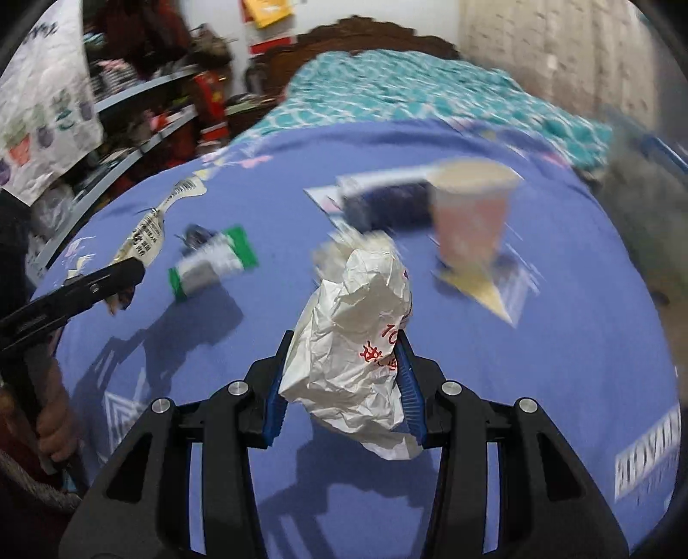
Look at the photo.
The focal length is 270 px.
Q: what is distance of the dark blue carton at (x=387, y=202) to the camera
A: around 9.5 in
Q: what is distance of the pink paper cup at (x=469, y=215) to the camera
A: around 6.9 in
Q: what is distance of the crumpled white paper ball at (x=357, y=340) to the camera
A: around 3.5 in
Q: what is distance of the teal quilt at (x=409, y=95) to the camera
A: around 37.0 in
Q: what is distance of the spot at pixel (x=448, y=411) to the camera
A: around 2.7 in
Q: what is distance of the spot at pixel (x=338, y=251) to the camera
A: around 7.7 in
